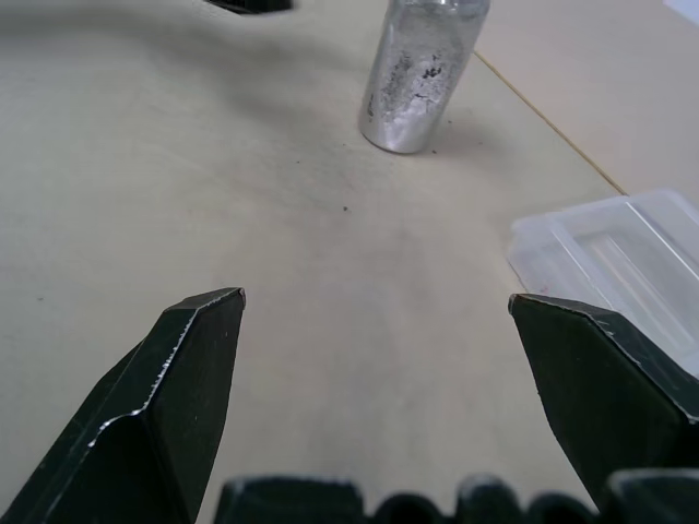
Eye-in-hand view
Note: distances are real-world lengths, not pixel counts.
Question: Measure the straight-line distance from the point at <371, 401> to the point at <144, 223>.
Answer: around 0.137 metres

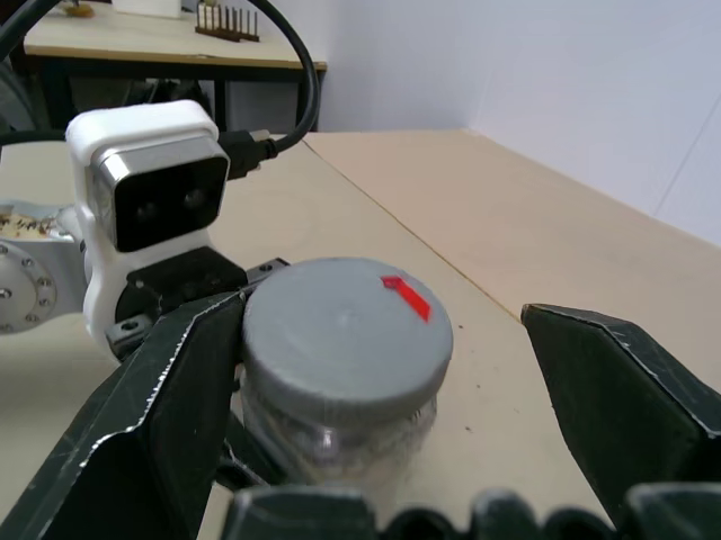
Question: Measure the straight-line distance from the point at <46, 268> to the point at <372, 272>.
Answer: around 0.170 metres

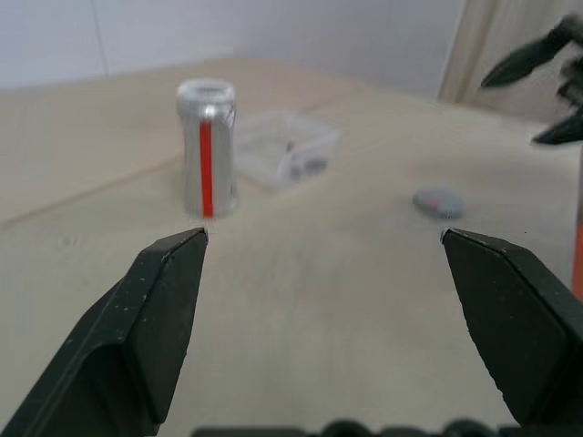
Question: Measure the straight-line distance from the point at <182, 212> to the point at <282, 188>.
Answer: around 0.103 metres

